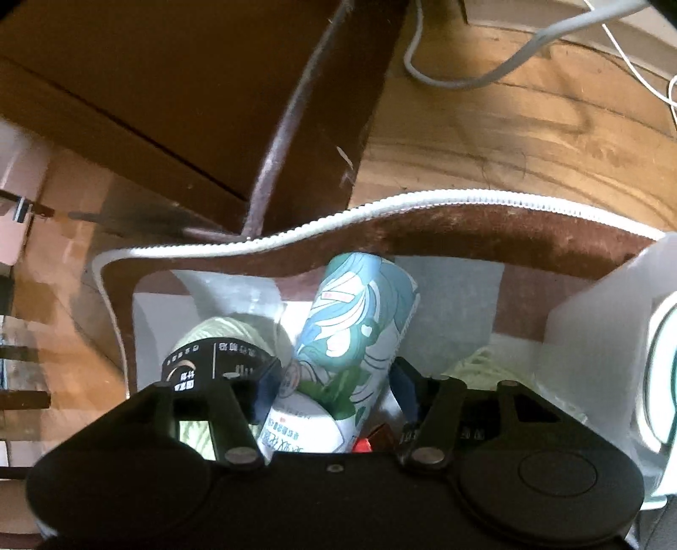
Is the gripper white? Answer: No, it's black.
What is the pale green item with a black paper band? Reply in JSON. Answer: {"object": "ball of yarn"}
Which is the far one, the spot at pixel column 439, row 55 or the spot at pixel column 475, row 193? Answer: spot at pixel column 439, row 55
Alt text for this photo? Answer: A black gripper reaches into an open bag holding pale green yarn and a patterned cylindrical container, on a wooden floor.
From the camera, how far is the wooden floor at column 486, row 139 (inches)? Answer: 7.3
